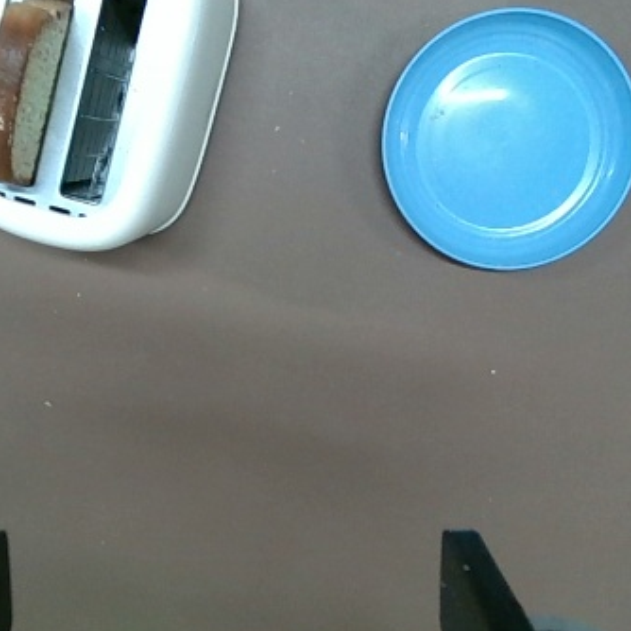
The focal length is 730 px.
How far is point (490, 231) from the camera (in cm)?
58.2
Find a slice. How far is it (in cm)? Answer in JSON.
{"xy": [27, 51], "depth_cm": 37.6}
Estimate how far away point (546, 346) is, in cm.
60.7
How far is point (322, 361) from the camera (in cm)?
61.5
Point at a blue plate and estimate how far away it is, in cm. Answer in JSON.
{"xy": [514, 119], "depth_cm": 57.0}
